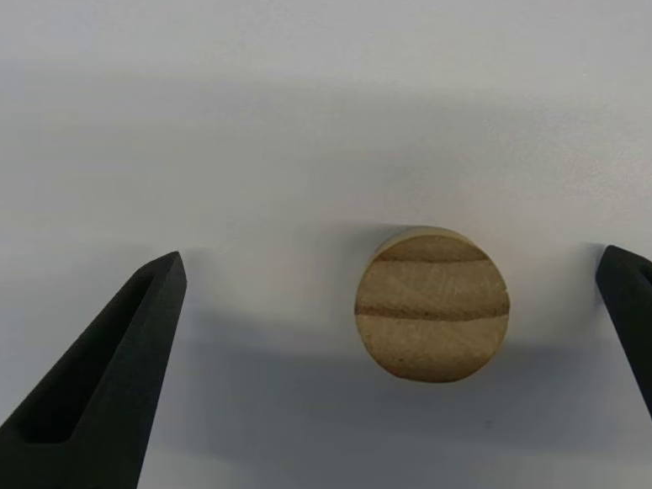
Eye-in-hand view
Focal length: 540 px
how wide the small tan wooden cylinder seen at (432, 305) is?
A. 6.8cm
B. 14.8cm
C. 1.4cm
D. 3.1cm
D.

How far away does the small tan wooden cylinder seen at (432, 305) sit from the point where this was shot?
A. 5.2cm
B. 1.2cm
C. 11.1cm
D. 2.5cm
C.

